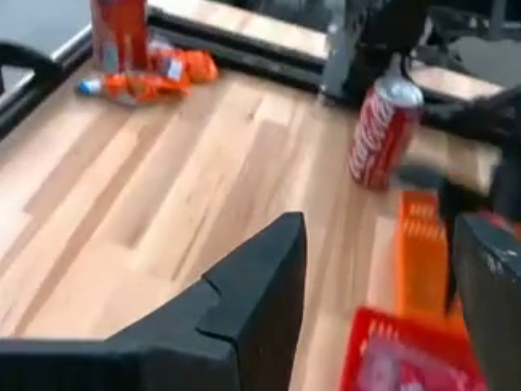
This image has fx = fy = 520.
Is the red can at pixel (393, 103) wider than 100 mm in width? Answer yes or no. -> no
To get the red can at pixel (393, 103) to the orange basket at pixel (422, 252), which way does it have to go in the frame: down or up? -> down
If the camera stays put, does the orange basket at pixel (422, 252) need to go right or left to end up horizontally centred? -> left
